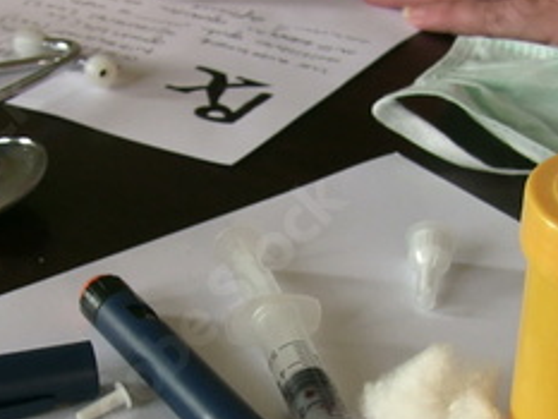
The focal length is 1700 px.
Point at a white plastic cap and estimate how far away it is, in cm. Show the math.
Position in the image: (429, 259)
Endpoints: (429, 221), (429, 310)
Apparent span = 310 − 221 = 89 px
Real span ≈ 2.4 cm
Distance = focal length × real span ÷ apparent span = 1700 × 2.4 ÷ 89 = 45.8 cm
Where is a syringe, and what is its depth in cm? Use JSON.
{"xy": [298, 367], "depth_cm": 41.9}
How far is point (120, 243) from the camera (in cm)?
47.8
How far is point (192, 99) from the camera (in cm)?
54.8
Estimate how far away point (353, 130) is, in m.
0.530
